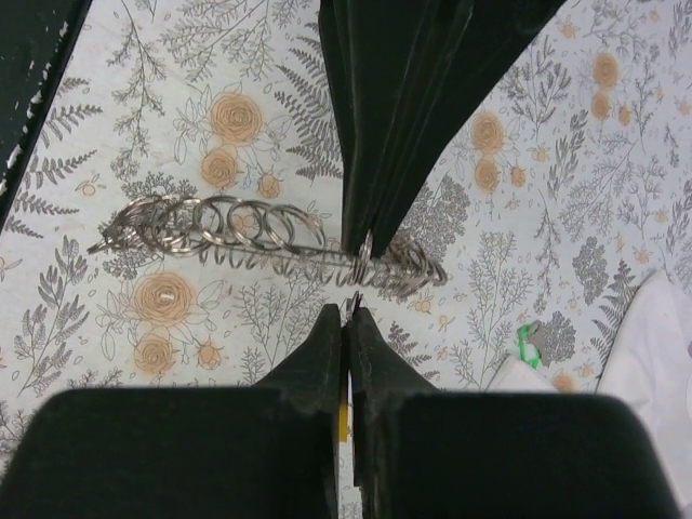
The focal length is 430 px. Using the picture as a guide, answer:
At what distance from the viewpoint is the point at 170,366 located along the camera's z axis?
315 mm

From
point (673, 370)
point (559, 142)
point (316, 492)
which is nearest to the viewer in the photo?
point (316, 492)

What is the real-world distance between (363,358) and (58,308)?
0.918 feet

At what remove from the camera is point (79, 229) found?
0.29m

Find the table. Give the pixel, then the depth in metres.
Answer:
[131,87], 0.298 metres

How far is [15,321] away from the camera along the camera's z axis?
0.28 m

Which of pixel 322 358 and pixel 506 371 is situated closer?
pixel 322 358

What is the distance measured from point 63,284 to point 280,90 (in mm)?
214

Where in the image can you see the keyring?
(249, 229)

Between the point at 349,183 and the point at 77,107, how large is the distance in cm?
26.7

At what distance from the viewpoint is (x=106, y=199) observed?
29.5cm

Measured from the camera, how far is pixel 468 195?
40.5 centimetres

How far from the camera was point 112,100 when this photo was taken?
29.4cm

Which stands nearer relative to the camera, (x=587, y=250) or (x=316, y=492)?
(x=316, y=492)

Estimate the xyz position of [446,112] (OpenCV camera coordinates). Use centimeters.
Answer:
(2.2, -3.4, 9.5)

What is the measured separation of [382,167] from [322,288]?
0.832 ft

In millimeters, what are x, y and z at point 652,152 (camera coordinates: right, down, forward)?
(359, -132, 497)

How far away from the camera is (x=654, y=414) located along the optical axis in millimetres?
485

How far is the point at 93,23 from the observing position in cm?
28.8
